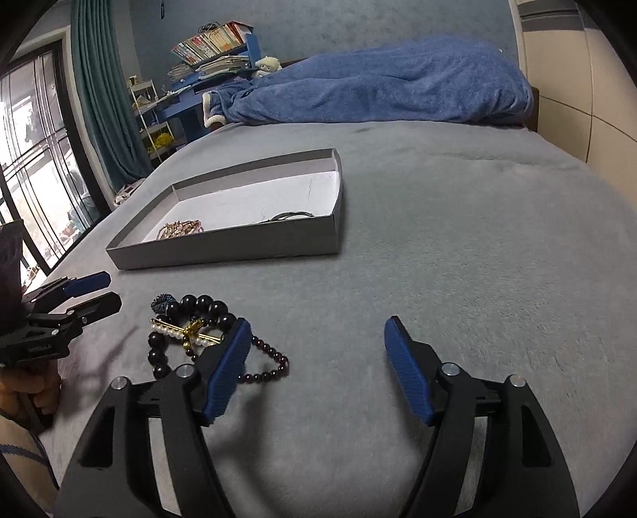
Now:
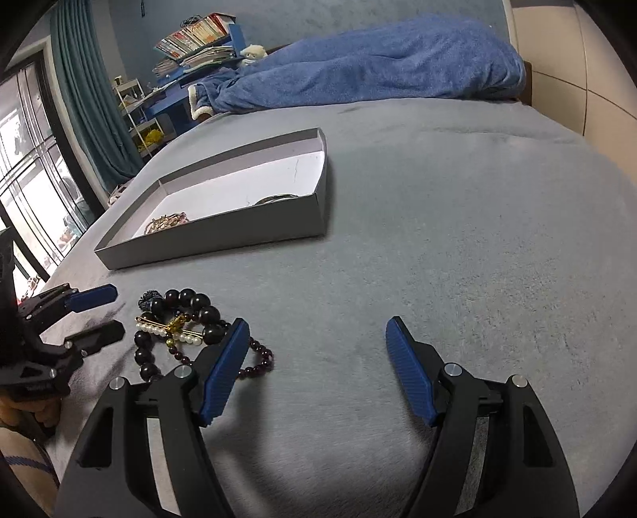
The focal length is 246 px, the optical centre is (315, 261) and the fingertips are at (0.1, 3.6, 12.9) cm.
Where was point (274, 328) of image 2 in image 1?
[288, 337]
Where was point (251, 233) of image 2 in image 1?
[267, 247]
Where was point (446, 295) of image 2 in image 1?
[448, 314]
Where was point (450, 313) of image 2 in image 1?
[452, 330]
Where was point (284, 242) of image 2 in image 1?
[299, 258]
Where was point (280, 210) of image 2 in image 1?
[296, 227]
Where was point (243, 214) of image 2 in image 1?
[259, 229]
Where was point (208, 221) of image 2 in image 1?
[224, 232]
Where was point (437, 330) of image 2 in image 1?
[439, 345]
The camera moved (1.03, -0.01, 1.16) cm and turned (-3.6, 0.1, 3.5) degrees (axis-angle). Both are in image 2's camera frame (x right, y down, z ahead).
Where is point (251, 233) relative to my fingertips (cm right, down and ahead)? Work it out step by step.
Match in image 1: (267, 247)
Lens distortion: too large to triangulate
Depth ≈ 19.1 cm
Right of the camera = (x − centre x) × depth ÷ focal length = (251 − 315) × 19.1 ÷ 246 = -5.0 cm
Down from the camera = (y − centre y) × depth ÷ focal length = (233 − 261) × 19.1 ÷ 246 = -2.2 cm
From the fingertips = (right, down, depth) − fingertips = (-5.0, -2.2, 19.1) − (0.1, 3.6, 12.9) = (-5.1, -5.8, 6.2) cm
Would closing now pinch that exact spot? no
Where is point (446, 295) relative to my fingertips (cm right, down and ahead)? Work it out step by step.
Match in image 1: (448, 314)
Lens distortion: too large to triangulate
Depth ≈ 12.9 cm
Right of the camera ≈ 7.7 cm
Down from the camera ≈ 2.0 cm
From the fingertips = (right, down, depth) − fingertips = (7.7, 2.0, 12.9) − (0.1, 3.6, 12.9) = (7.6, -1.6, 0.0) cm
Would closing now pinch that exact spot? no
